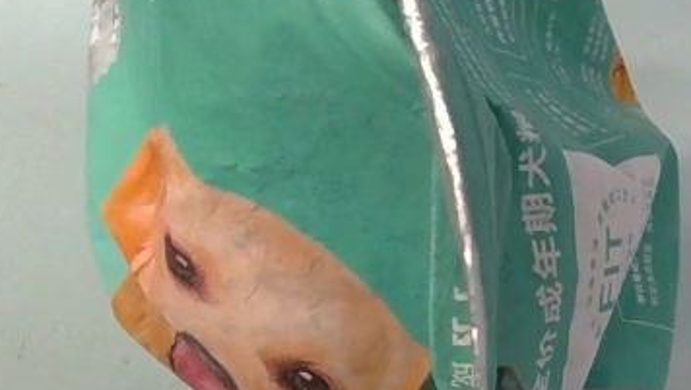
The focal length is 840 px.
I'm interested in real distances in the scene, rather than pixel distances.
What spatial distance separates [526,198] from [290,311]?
0.177 ft

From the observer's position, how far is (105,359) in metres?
0.417

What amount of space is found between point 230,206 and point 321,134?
27 millimetres

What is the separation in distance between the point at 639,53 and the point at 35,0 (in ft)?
1.088

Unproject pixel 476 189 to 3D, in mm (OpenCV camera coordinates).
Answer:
(20, -1, 123)

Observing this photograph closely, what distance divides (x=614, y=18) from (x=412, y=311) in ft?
1.282

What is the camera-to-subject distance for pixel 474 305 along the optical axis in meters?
0.120

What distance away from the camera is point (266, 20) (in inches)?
5.92

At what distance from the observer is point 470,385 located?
0.400 feet

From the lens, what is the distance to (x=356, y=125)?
14.8 cm

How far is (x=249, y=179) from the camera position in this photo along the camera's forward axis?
0.164 metres

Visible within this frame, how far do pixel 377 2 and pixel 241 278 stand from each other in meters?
0.066

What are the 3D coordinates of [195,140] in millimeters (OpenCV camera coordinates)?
(-28, -10, 170)

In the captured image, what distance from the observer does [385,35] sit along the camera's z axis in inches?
5.44

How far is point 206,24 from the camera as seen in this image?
16.0 centimetres

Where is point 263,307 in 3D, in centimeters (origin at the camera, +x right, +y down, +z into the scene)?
(-1.6, 2.3, 17.5)

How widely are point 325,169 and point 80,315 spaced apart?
0.300 metres

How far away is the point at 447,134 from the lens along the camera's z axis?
0.120 meters
